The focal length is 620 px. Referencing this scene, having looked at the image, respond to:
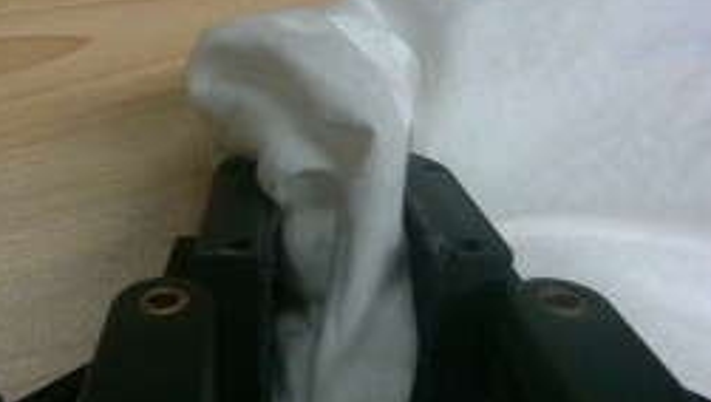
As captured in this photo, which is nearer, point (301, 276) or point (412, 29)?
point (301, 276)

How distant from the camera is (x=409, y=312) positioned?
85 mm

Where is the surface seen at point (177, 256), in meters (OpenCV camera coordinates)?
(-0.025, 0.008, 0.084)

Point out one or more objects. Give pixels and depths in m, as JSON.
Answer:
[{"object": "white cloth", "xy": [335, 199], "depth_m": 0.088}]

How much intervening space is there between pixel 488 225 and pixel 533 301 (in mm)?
13

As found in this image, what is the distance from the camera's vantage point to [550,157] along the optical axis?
120mm

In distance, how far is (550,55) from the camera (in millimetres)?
133

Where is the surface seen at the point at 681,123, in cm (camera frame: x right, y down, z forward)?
(6.5, -1.6, 13.5)

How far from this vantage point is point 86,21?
12.4 cm

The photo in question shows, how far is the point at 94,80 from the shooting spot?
11.8cm

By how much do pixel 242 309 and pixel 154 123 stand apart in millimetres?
57

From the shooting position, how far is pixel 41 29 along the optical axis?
0.392ft

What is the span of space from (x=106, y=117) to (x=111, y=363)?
0.069 metres

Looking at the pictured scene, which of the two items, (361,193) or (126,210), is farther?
(126,210)

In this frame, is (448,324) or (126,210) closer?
(448,324)

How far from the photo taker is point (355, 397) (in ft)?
0.271

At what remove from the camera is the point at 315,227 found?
88mm
